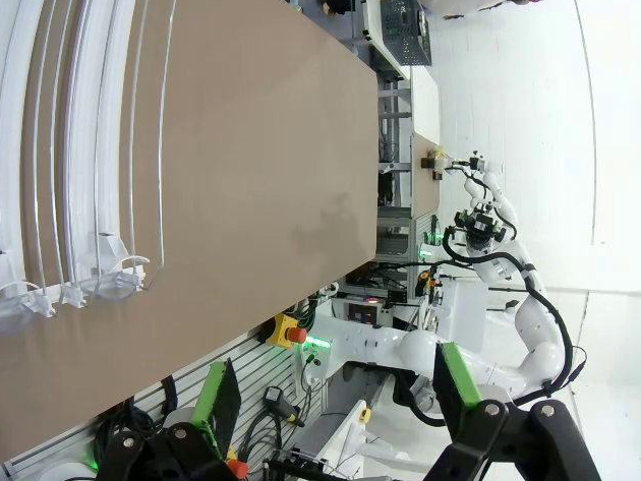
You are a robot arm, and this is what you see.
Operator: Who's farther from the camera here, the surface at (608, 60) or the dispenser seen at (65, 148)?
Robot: the surface at (608, 60)
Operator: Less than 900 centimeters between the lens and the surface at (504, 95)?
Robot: yes
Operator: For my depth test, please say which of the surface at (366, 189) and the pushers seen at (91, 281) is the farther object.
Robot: the surface at (366, 189)
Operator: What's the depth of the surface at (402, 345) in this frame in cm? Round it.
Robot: 92 centimeters
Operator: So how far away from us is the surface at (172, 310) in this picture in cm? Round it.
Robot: 44 centimeters
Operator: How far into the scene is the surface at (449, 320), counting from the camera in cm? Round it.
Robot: 266 centimeters
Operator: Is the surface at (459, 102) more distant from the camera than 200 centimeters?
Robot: yes
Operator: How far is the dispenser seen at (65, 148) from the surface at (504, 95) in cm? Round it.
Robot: 440 centimeters
